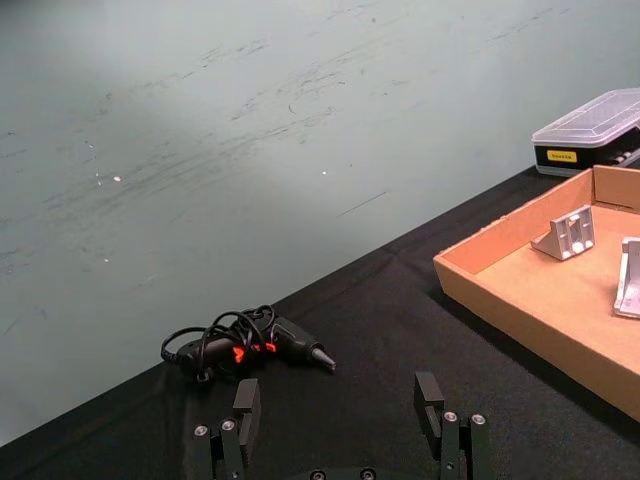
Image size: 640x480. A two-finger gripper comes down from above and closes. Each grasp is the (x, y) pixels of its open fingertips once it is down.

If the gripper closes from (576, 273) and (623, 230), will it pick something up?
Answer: No

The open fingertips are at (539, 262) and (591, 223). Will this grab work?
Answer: Yes

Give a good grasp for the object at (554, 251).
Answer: [[534, 228], [589, 260]]

